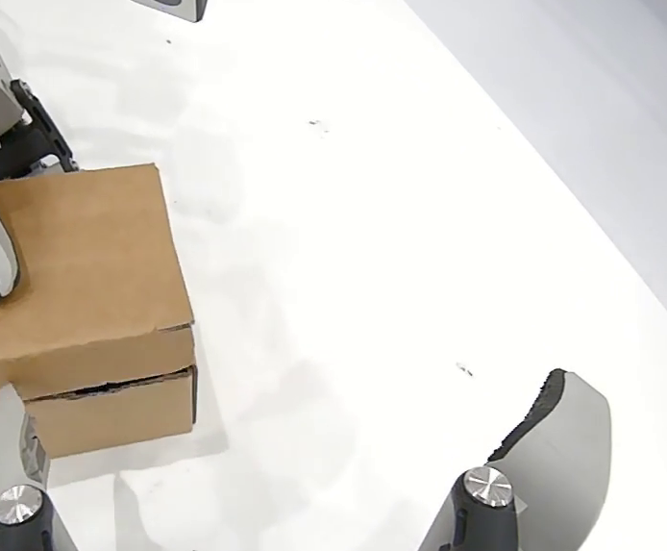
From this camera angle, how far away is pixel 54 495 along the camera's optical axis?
0.554ft

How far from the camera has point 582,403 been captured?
88 mm

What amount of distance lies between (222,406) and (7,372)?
108 millimetres

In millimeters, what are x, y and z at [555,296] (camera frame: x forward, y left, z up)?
(292, -129, -14)

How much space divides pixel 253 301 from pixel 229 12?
0.762ft

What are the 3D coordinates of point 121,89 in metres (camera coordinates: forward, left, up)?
(0.291, 0.135, 0.114)

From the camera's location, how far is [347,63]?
352mm

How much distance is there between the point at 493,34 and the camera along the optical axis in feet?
5.686

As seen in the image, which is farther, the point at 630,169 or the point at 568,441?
the point at 630,169

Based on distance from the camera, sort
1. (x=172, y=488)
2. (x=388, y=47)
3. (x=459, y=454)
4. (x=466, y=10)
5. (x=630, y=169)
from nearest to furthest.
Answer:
(x=172, y=488) → (x=459, y=454) → (x=388, y=47) → (x=630, y=169) → (x=466, y=10)

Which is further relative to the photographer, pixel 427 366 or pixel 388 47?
pixel 388 47

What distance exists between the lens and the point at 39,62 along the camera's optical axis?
0.287 m

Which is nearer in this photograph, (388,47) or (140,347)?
(140,347)

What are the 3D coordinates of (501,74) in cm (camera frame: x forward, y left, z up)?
(163.2, -51.1, 62.5)

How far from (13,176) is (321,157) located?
17.1 centimetres

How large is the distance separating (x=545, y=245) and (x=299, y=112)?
178 mm

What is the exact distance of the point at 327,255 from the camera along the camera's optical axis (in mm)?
265

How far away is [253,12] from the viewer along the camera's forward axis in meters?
0.357

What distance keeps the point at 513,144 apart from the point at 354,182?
0.424 feet

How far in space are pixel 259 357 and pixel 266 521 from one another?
77 mm

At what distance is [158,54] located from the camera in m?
0.314

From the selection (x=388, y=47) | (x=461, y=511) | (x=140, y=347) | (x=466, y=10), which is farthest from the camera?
(x=466, y=10)

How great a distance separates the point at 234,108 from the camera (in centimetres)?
30.5
